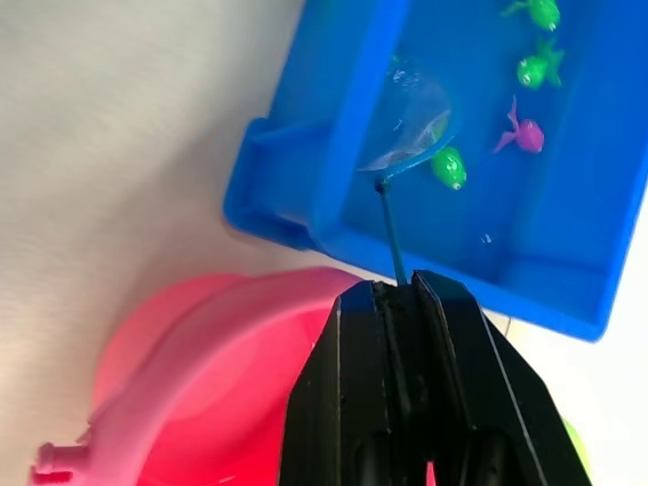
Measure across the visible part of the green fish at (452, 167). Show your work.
Real span ≈ 1.6 cm
Edge pixels: (435, 176), (463, 163)
Apparent span = sqrt((463 - 435)^2 + (176 - 163)^2) = 31 px
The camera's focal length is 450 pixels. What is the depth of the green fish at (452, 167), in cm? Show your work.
Distance from the camera = focal length * real span / apparent span = 450 * 1.6 / 31 = 23.2 cm
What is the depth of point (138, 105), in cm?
16.5
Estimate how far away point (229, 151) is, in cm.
18.7
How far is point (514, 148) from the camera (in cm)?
26.9
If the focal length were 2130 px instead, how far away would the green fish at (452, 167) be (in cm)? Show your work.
Distance from the camera = focal length * real span / apparent span = 2130 * 1.6 / 31 = 109.9 cm
